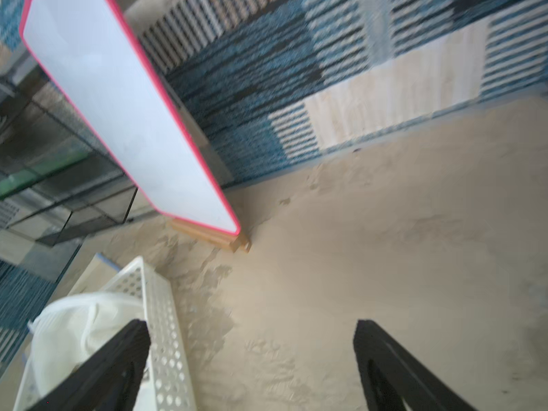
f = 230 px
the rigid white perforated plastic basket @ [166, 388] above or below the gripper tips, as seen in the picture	below
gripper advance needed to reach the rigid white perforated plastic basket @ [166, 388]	9.4 centimetres
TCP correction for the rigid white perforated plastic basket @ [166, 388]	10.4 centimetres left, 22.5 centimetres down
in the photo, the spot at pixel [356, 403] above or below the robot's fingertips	below
